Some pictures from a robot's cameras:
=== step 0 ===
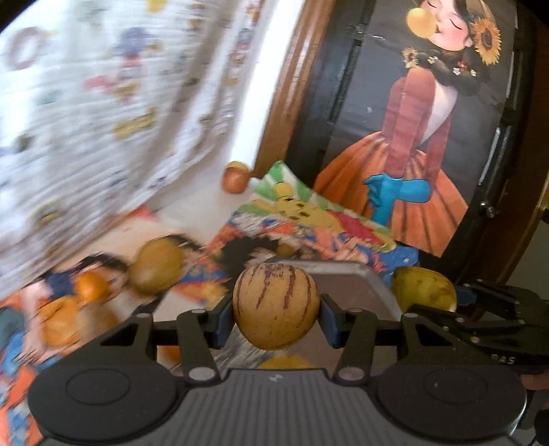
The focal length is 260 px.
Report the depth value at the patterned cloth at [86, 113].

The camera is 16.2 centimeters from the patterned cloth at [86, 113].

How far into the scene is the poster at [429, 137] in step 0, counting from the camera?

Maybe 71.7 centimeters.

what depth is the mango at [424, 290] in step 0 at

The camera is 18.5 centimeters from the mango at [424, 290] in step 0.

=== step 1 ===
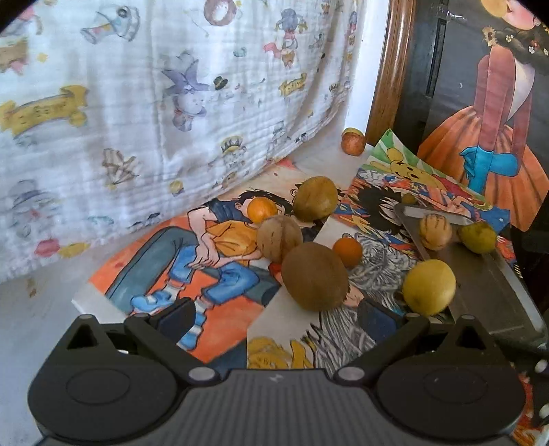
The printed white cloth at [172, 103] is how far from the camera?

Depth: 18.0 centimeters.

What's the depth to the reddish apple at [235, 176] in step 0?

56.2 centimeters.

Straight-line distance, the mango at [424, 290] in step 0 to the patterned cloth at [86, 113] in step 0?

Just about 33.7 centimeters.

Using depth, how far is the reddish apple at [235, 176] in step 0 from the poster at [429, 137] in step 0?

Roughly 67.5 centimeters in a straight line.

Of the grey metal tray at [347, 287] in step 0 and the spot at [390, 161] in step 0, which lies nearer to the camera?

The grey metal tray at [347, 287] in step 0 sits closer.

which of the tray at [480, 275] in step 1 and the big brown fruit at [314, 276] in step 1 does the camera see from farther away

I think the tray.

